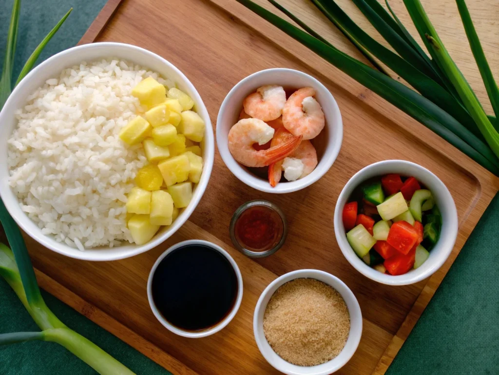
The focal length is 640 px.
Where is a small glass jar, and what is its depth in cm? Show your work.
Position in the image: (258, 228)
Edges: (235, 247), (280, 210)
Size in the image = √((280 − 235)² + (247 − 210)²) = 58 px
Actual size ≈ 4.9 cm
Distance from the camera = focal length × actual size ÷ size in the image = 640 × 4.9 ÷ 58 = 54.1 cm
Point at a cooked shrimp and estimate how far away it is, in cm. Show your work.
Position in the image: (259, 137)
Edges: (228, 137), (292, 151)
Size in the image = √((292 − 228)² + (151 − 137)²) = 66 px
Actual size ≈ 5.0 cm
Distance from the camera = focal length × actual size ÷ size in the image = 640 × 5.0 ÷ 66 = 48.5 cm
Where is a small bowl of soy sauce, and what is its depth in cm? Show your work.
Position in the image: (195, 288)
Edges: (181, 335), (209, 242)
Size in the image = √((209 − 181)² + (335 − 242)²) = 97 px
Actual size ≈ 8.1 cm
Distance from the camera = focal length × actual size ÷ size in the image = 640 × 8.1 ÷ 97 = 53.4 cm
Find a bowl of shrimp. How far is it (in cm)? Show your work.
Position in the image: (279, 130)
Edges: (216, 140), (341, 120)
Size in the image = √((341 − 216)² + (140 − 120)²) = 127 px
Actual size ≈ 9.9 cm
Distance from the camera = focal length × actual size ÷ size in the image = 640 × 9.9 ÷ 127 = 49.9 cm
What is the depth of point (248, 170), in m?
0.52
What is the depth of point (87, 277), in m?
0.54
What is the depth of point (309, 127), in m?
0.49
